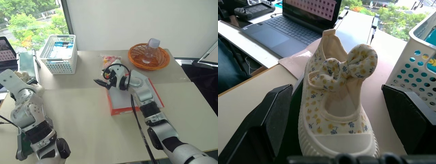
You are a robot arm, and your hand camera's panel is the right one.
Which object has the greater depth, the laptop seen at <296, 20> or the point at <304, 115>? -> laptop seen at <296, 20>
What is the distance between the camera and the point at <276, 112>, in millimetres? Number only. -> 71
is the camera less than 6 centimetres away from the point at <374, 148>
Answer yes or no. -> No.
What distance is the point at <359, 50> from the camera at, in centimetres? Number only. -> 11.3
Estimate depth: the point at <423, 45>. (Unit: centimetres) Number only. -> 20.1
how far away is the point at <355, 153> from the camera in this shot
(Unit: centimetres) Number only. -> 10.5
